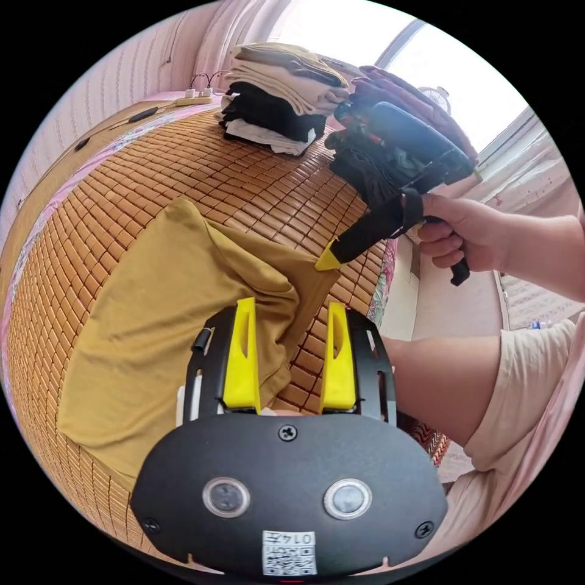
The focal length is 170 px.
Taking depth into account, pixel (x=260, y=297) and pixel (x=241, y=389) are 17.1 centimeters apart.
Taking depth into account, pixel (x=275, y=198) and pixel (x=227, y=296) are 22.0 centimeters apart.
Taking depth into account, pixel (x=414, y=315) and pixel (x=204, y=273) are 126.3 centimeters apart.
The additional distance from the camera to pixel (x=358, y=286), beyond pixel (x=241, y=389), is 24.4 centimeters.
From the camera's viewpoint, the closer of pixel (x=414, y=315) and pixel (x=227, y=296) is pixel (x=227, y=296).
The depth at pixel (x=275, y=198) is 31.0 centimeters.
The range from the camera to pixel (x=260, y=297) is 22.8 centimeters.
The z-distance from the camera to pixel (x=204, y=273) is 22.1 centimeters.
